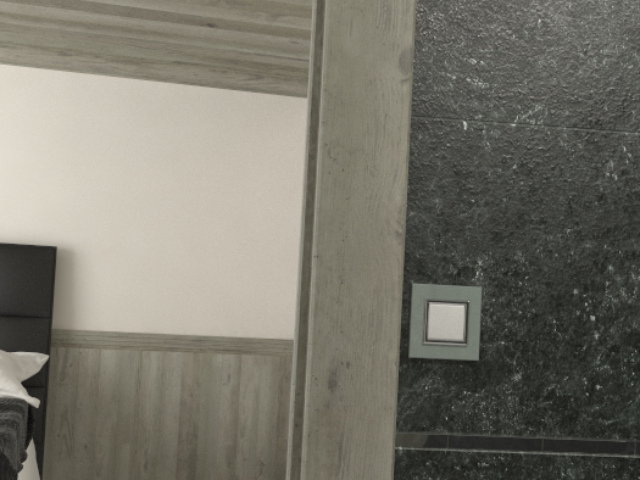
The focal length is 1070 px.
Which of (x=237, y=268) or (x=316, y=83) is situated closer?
(x=316, y=83)

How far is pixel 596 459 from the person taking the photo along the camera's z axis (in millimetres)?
1836

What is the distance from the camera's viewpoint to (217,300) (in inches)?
263

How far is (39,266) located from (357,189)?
4.82 meters

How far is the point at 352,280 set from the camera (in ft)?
5.97

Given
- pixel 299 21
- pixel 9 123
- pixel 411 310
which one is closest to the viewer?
pixel 411 310

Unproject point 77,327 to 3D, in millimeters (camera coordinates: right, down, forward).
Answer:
(-1447, 525, 6480)

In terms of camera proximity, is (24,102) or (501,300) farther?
(24,102)

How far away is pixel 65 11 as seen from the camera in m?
5.62

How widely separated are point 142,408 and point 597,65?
5.08 m

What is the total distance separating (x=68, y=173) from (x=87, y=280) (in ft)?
2.14

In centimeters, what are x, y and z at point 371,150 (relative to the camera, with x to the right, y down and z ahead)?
(9, -15, 184)

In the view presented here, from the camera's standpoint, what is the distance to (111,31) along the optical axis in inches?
234

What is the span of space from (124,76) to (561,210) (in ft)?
16.8

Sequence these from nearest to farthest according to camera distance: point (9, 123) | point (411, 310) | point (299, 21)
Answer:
1. point (411, 310)
2. point (299, 21)
3. point (9, 123)

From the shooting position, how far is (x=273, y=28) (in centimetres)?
567

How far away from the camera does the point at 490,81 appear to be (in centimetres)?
188

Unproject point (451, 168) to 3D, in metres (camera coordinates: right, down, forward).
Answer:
(0.23, -0.12, 1.86)

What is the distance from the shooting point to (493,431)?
1831mm

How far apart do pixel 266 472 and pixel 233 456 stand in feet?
0.76

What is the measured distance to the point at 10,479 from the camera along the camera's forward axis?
3.65m

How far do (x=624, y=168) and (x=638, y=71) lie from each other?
179 mm
